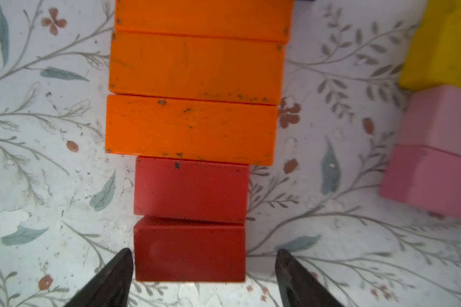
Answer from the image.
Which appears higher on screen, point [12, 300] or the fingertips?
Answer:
The fingertips.
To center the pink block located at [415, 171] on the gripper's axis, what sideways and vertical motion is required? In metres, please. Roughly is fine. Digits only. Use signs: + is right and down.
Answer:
(0.11, -0.04)
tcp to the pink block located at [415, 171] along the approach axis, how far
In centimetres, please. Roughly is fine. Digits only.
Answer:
2
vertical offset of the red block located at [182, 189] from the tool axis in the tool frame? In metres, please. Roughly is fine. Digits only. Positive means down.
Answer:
-0.03
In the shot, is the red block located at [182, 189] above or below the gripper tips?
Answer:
Above.
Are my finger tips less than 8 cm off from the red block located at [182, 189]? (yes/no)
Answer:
Yes.
